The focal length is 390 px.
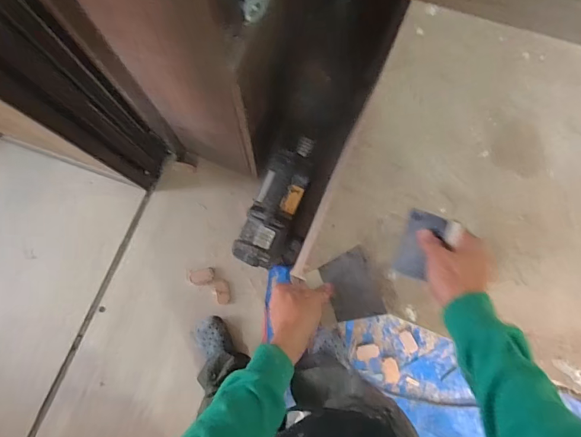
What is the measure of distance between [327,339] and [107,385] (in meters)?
0.741

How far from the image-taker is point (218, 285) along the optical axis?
1.334 meters

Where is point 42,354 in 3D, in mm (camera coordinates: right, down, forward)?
(-915, 501, 1440)

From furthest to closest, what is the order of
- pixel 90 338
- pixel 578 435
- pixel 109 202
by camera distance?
pixel 109 202
pixel 90 338
pixel 578 435

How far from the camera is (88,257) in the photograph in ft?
4.755

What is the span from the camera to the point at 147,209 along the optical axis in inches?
52.83

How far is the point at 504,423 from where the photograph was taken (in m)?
0.358

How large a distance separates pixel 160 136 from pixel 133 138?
0.115m

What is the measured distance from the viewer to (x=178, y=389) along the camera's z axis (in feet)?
4.402

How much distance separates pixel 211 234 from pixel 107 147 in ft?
1.456

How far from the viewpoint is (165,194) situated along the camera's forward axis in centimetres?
132.9

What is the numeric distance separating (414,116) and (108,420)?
1.323m

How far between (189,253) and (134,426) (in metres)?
0.601

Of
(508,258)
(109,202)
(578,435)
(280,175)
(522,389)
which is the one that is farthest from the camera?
(109,202)

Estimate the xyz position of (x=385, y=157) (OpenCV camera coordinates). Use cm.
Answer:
(15.4, -9.8, 62.9)

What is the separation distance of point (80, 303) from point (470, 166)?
1407 millimetres

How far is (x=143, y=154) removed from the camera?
119.7 cm

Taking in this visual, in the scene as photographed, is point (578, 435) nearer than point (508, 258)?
Yes

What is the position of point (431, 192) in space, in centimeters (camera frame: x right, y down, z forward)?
(22.3, -4.1, 61.9)

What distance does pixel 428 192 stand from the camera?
61.9 cm

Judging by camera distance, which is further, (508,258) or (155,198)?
(155,198)

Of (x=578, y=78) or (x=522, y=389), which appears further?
(x=578, y=78)

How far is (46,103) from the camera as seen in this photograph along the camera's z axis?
77.1 cm
